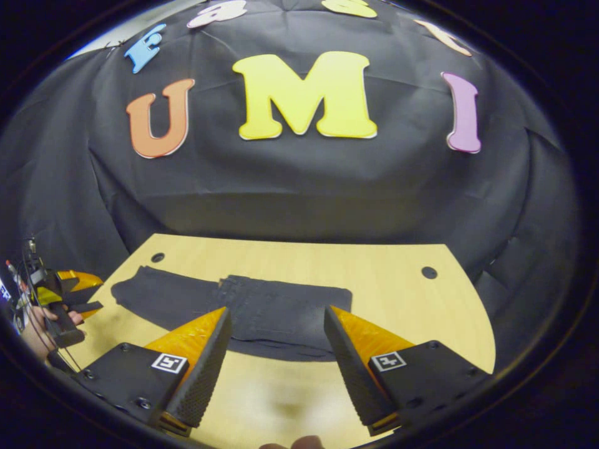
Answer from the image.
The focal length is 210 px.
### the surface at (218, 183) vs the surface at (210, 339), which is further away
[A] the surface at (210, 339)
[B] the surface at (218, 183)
B

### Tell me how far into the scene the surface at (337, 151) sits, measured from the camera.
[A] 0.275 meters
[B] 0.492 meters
B

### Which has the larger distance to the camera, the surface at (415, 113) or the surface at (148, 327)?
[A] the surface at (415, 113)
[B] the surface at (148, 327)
A

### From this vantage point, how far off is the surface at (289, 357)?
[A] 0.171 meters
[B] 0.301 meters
B

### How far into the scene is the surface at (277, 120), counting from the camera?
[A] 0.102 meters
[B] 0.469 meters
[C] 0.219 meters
B

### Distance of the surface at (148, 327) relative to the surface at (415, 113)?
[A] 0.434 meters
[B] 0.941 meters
B

